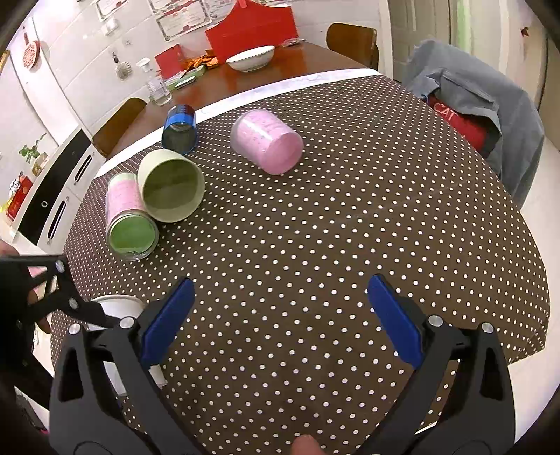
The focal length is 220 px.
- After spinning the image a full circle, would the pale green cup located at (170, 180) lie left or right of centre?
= left
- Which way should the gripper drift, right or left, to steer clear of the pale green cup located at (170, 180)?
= right
